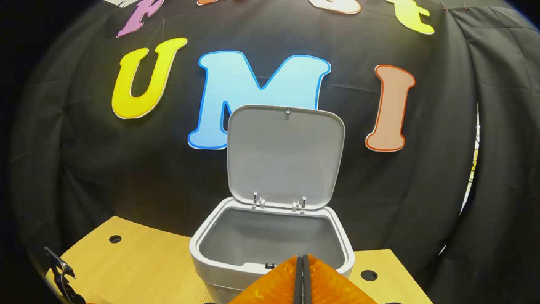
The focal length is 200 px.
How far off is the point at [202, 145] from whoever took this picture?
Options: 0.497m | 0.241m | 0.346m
0.497m
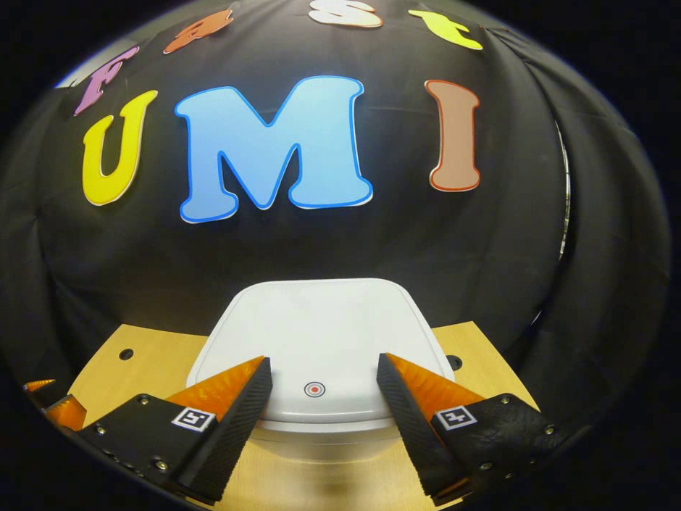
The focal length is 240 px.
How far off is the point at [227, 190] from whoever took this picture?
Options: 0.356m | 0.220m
0.356m
